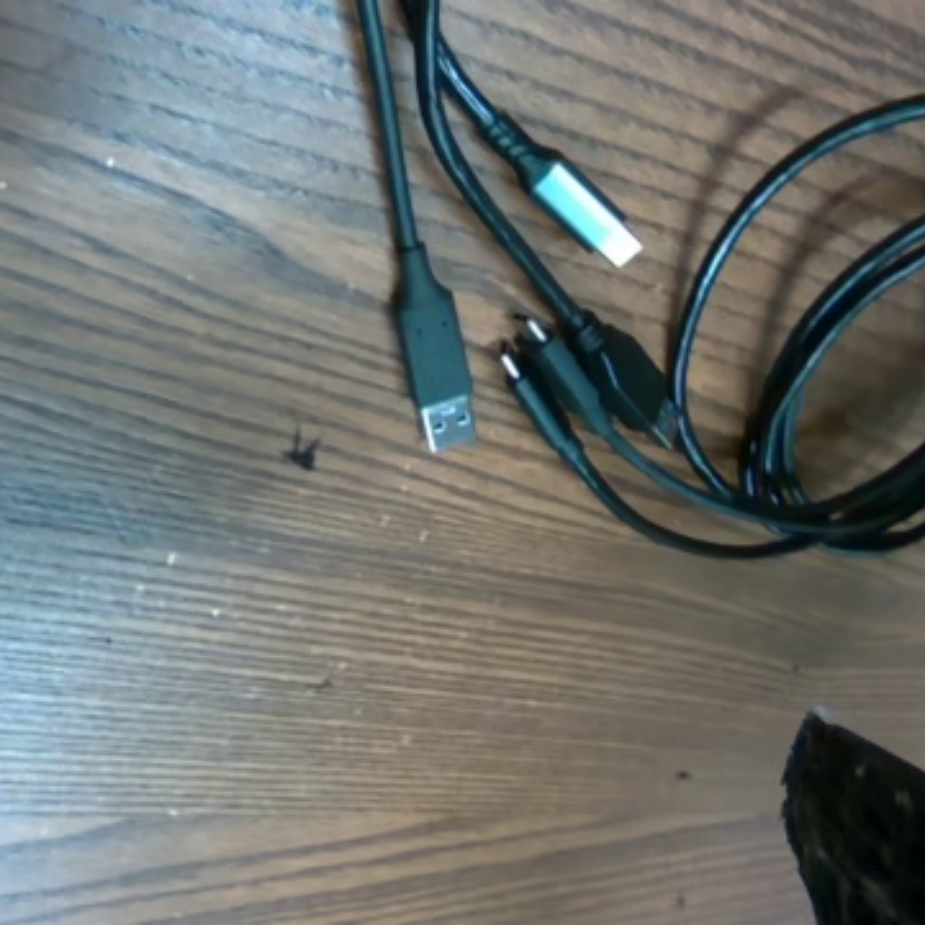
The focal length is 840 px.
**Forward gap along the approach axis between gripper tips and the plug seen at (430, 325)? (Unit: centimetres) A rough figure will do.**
11

